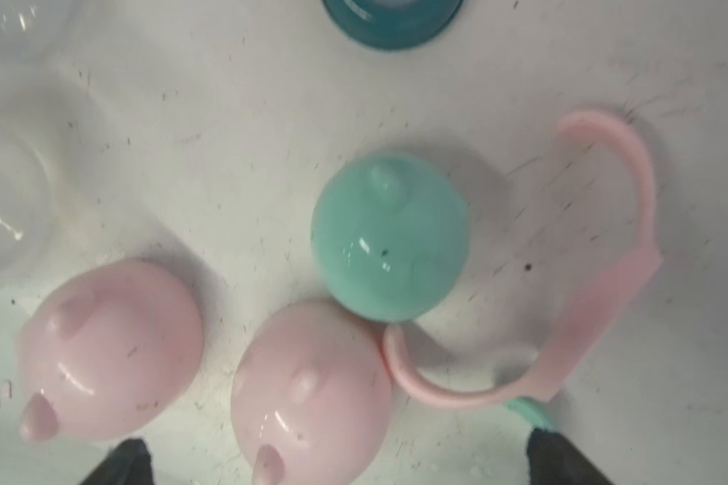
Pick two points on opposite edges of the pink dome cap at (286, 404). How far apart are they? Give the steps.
True size: about 6.4 cm
Endpoints: (230, 419), (389, 377)
Size in pixels = sqrt((389 - 230)^2 + (419 - 377)^2) = 164 px
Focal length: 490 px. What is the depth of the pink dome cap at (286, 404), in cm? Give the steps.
Depth = focal length * true size / size in pixels = 490 * 6.4 / 164 = 19.1 cm
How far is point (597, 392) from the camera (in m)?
0.218
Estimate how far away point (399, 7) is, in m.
0.206
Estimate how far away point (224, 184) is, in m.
0.231
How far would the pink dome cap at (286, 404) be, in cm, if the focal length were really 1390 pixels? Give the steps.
Depth = focal length * true size / size in pixels = 1390 * 6.4 / 164 = 54.2 cm
